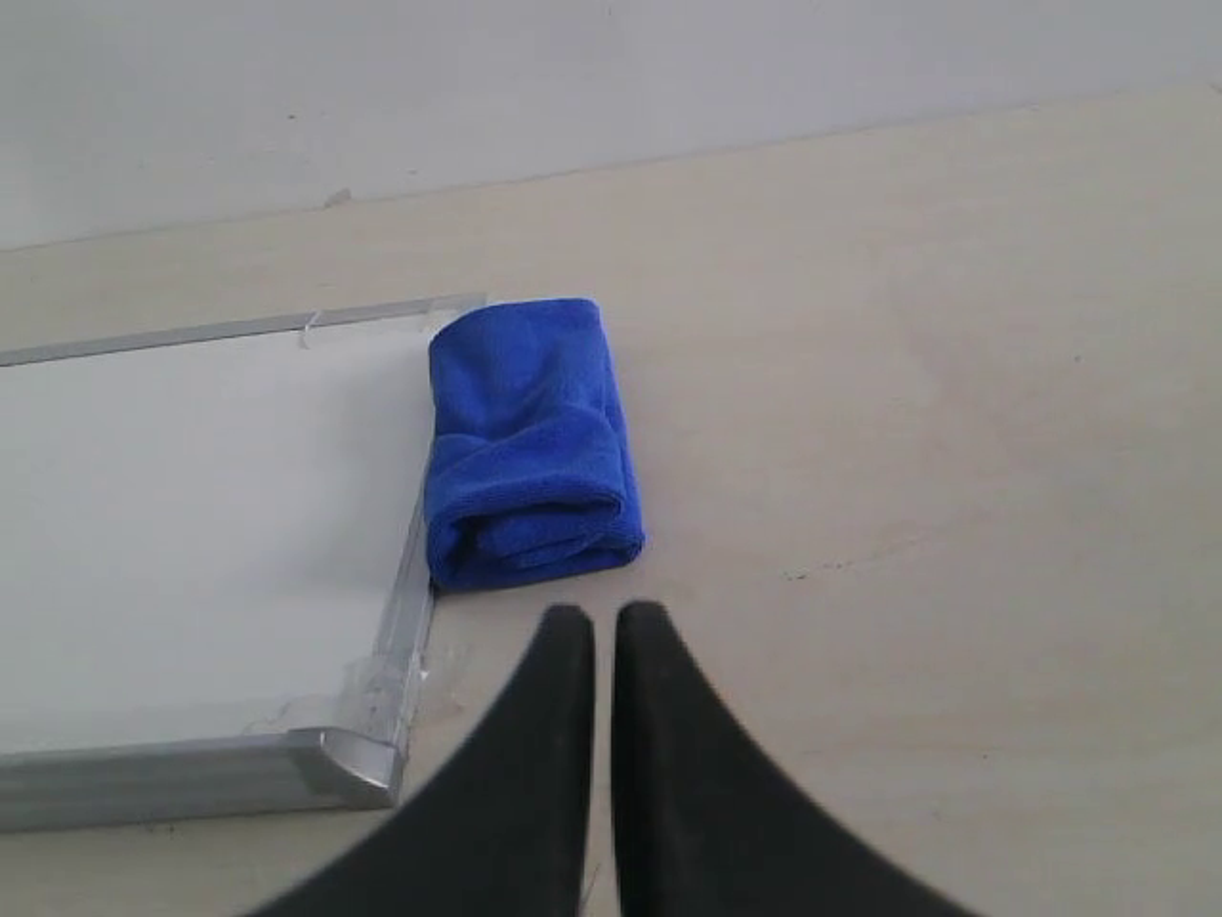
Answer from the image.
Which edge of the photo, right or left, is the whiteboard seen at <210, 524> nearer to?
left
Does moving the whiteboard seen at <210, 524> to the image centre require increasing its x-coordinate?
yes
